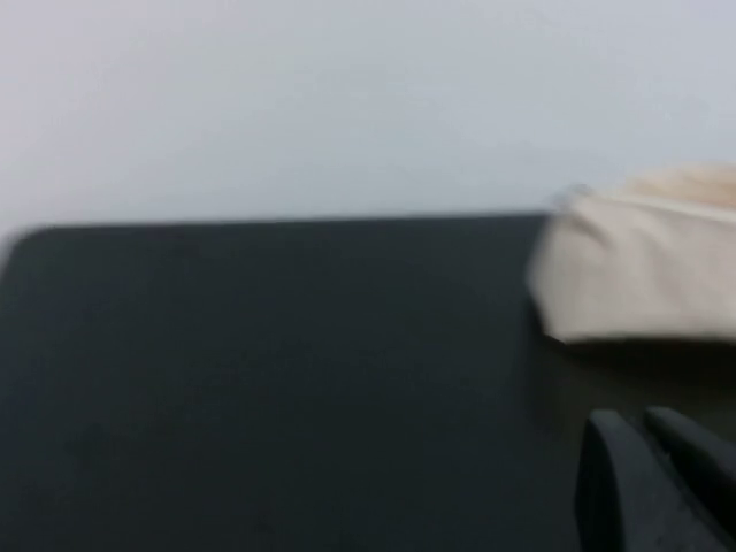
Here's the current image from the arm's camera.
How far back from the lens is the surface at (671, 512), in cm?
7.9 centimeters.
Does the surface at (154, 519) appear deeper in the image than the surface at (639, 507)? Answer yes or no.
Yes.
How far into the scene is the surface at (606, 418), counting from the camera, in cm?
10.7 centimeters.
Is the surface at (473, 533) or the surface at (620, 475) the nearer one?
The surface at (620, 475).
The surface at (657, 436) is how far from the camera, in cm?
10.0 centimeters.
